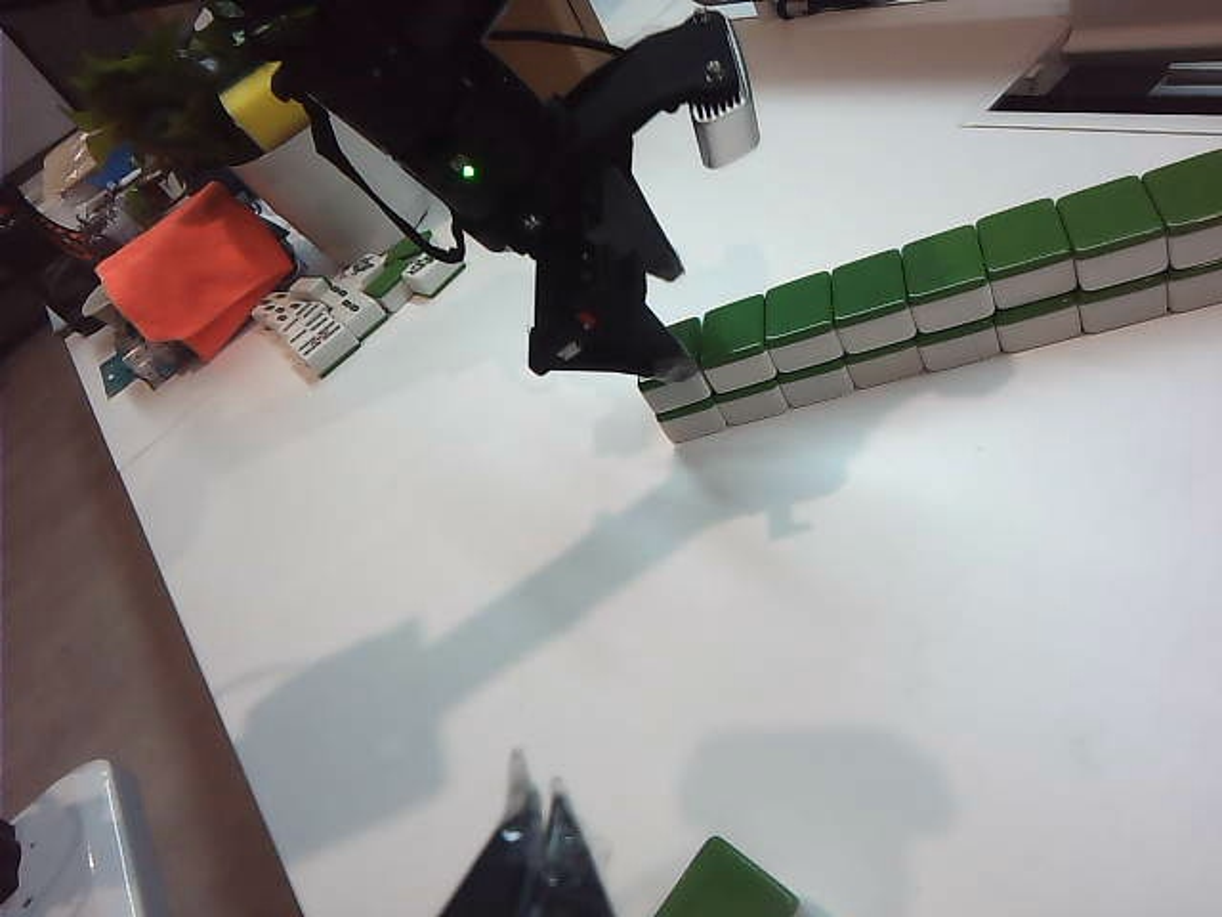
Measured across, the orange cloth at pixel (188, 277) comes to 16 centimetres.
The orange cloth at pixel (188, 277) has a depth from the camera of 86 centimetres.
